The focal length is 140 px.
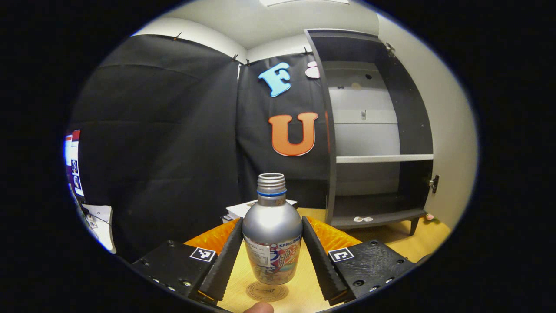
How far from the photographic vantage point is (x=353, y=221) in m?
0.302

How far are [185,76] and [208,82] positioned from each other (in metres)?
0.190

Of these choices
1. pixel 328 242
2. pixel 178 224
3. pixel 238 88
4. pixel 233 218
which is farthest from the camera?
pixel 238 88

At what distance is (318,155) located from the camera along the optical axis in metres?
0.775

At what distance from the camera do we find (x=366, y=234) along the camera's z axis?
35.5cm

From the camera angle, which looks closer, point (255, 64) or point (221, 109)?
point (221, 109)

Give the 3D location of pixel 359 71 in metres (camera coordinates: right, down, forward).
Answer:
(0.460, -0.524, 0.515)

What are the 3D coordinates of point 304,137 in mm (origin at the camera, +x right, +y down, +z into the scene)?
(174, -132, 814)

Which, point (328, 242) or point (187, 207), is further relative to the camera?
point (187, 207)

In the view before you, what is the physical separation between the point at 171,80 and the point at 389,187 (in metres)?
1.384

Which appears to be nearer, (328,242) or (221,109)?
(328,242)

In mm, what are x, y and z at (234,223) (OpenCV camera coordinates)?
(-44, 80, 129)

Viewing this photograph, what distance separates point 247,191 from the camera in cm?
93.6

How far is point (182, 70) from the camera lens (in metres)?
0.599

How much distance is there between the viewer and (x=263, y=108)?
3.062ft

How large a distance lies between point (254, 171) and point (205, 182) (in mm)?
336

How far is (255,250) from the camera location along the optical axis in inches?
4.07

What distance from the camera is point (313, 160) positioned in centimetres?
78.2

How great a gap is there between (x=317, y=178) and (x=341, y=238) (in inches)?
27.74

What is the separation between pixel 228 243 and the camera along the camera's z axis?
0.284 feet

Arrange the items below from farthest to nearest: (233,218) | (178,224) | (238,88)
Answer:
(238,88) → (178,224) → (233,218)

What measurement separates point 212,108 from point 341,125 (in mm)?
789

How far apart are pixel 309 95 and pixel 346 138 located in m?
0.475
